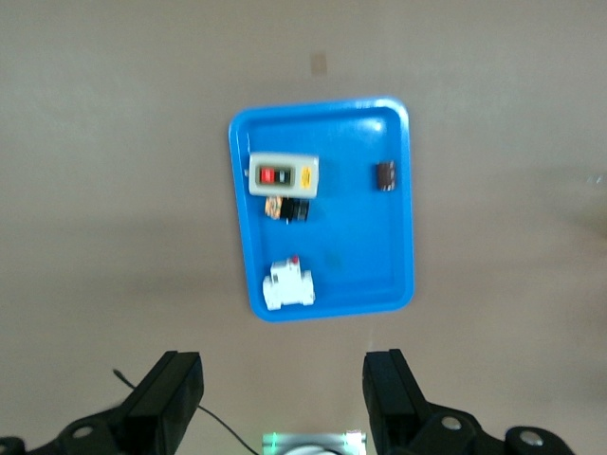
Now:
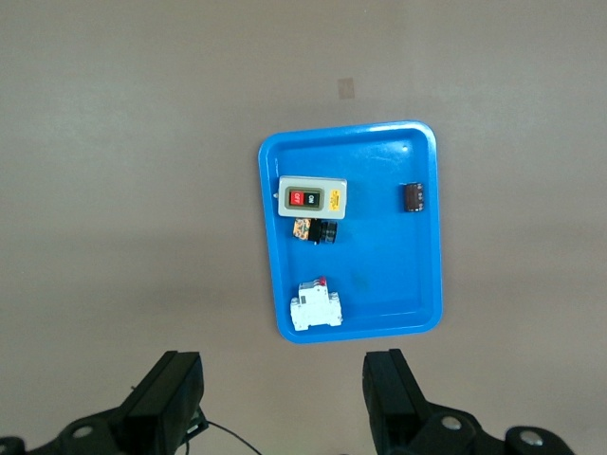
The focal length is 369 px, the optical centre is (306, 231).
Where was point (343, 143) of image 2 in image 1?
[316, 120]
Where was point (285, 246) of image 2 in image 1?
[257, 225]
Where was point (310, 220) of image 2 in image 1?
[282, 198]
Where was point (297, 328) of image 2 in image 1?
[269, 307]
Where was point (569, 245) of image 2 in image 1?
[539, 225]
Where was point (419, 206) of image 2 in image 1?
[392, 184]
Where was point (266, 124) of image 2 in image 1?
[236, 99]
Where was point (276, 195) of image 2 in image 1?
[247, 173]
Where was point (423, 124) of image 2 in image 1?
[396, 101]
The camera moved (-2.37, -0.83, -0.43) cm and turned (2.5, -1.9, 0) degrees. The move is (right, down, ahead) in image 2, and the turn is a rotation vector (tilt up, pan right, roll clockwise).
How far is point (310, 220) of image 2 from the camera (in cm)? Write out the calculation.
In image 1: (282, 198)
Lens distortion: small
Corrected for the turn = (282, 198) rotated by (-2.5, 1.9, 0) degrees = (294, 214)
Parallax in x = 294 - 310 = -16 px
Pixels from centre = 294 - 306 = -12 px
Depth = (focal length · move right - pixels from centre · move ahead) / parallax = (369 · (-2.37) - (-12) · (-0.43)) / (-16) = (-874.53 - 5.16) / (-16) = -879.69 / (-16) = 55.0 cm
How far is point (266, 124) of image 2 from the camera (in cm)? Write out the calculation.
In image 1: (236, 99)
Lens distortion: small
Corrected for the turn = (236, 99) rotated by (-2.5, 1.9, 0) degrees = (250, 118)
Parallax in x = 250 - 266 = -16 px
Pixels from centre = 250 - 306 = -56 px
Depth = (focal length · move right - pixels from centre · move ahead) / parallax = (369 · (-2.37) - (-56) · (-0.43)) / (-16) = (-874.53 - 24.08) / (-16) = -898.61 / (-16) = 56.2 cm
